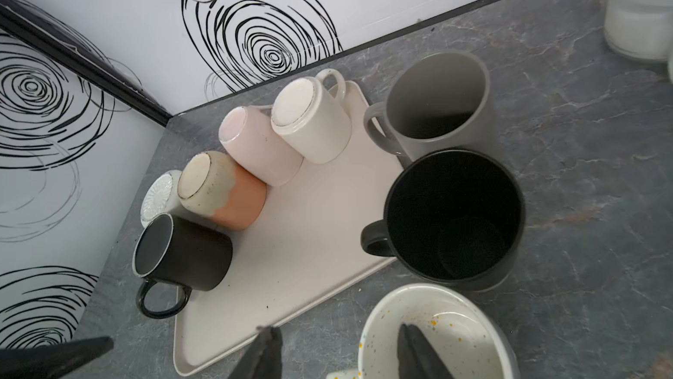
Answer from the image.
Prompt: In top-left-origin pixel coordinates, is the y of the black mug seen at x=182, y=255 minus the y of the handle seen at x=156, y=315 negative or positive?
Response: Negative

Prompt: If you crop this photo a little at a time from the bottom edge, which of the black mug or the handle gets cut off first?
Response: The handle

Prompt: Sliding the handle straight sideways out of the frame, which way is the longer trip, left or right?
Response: Right

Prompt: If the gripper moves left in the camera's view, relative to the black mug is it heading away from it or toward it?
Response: Toward it

